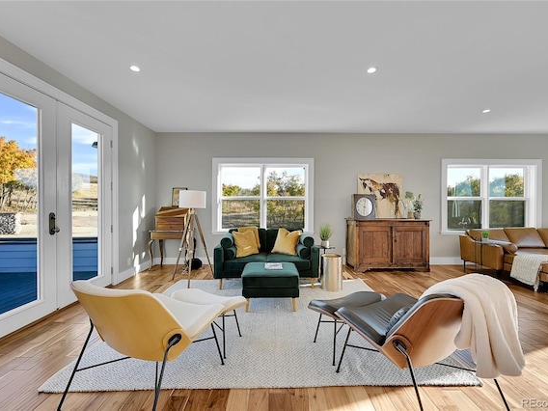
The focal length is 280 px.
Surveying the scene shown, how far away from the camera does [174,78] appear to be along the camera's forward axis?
3198mm

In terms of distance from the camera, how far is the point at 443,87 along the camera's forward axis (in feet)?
11.2

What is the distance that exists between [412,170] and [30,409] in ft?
20.1

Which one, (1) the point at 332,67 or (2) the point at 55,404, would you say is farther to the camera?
(1) the point at 332,67

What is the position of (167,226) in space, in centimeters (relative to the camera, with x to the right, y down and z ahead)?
(-192, 38, 503)

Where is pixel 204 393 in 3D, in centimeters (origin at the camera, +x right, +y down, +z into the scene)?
(-45, 120, 179)

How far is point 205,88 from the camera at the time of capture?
11.3ft

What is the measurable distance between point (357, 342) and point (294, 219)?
3427 millimetres

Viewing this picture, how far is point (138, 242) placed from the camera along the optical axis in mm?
4915

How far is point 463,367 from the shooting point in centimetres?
206

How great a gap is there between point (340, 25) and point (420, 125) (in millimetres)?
3549

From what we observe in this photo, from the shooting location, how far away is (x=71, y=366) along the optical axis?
6.82 ft

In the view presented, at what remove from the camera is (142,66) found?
292 centimetres

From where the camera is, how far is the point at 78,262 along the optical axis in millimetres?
3491

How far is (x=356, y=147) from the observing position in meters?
5.66

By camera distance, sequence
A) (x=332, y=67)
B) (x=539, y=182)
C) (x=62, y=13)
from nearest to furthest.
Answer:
(x=62, y=13) → (x=332, y=67) → (x=539, y=182)

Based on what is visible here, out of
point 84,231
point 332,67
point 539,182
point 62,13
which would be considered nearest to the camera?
point 62,13

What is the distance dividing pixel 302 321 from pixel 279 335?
385mm

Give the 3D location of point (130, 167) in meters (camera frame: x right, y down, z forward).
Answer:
(-2.38, -0.63, 4.65)

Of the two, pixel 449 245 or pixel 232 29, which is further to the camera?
pixel 449 245

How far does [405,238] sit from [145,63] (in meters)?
4.80

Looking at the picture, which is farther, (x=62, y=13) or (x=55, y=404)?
(x=62, y=13)

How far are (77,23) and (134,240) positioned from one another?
3360 mm
